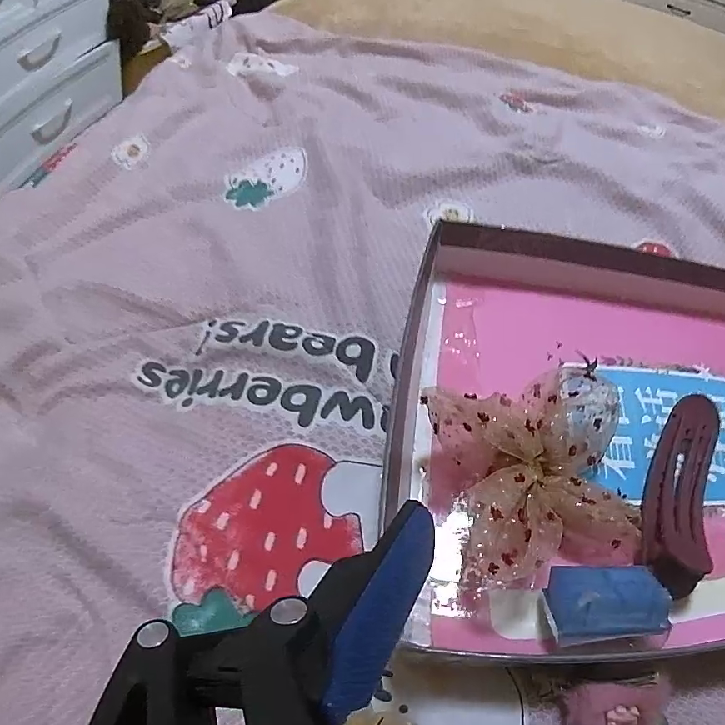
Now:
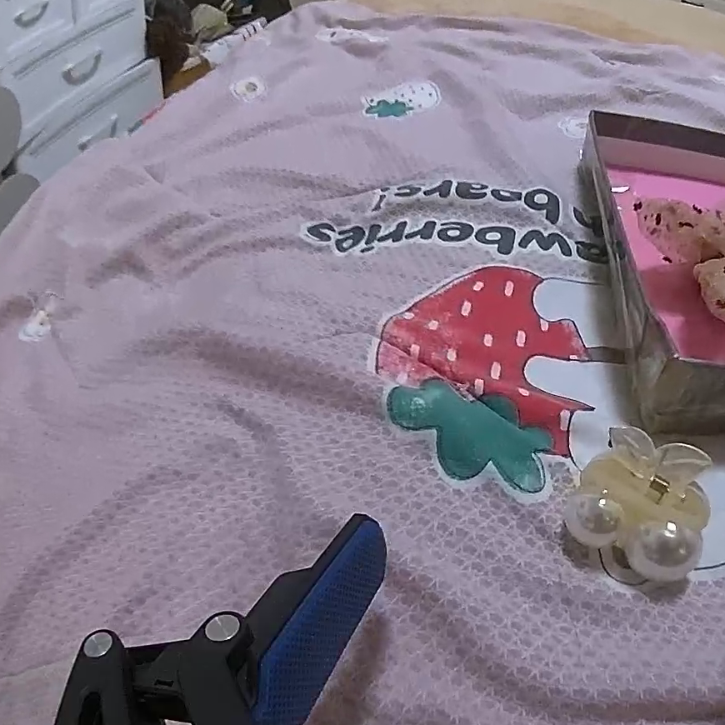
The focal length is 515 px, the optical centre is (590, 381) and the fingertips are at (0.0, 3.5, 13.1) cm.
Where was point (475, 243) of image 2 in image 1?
[278, 410]
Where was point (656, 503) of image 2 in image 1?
out of view
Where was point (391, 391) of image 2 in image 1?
[175, 608]
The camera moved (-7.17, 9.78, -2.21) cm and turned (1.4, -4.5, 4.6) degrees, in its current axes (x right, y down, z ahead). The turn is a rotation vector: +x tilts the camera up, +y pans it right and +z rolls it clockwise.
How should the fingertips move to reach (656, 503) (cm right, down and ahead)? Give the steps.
In image 1: out of view, so can't triangulate
Depth by eye ≈ 14.8 cm
Right of the camera = (x - centre x) * depth / focal length = (656 - 590) * 14.8 / 515 = 1.9 cm
Down from the camera = (y - centre y) * depth / focal length = (503 - 381) * 14.8 / 515 = 3.5 cm
From the fingertips = (right, down, depth) - fingertips = (1.9, 3.5, 14.8) - (0.0, 3.5, 13.1) = (1.9, 0.0, 1.7) cm
Between the fingers? no
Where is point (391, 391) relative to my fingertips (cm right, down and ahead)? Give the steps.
In image 1: (175, 608)
Lens distortion: too large to triangulate
Depth by eye ≈ 16.6 cm
Right of the camera ≈ -6.8 cm
Down from the camera ≈ 0.3 cm
From the fingertips = (right, down, depth) - fingertips = (-6.8, 0.3, 16.6) - (0.0, 3.5, 13.1) = (-6.8, -3.2, 3.5) cm
Between the fingers? no
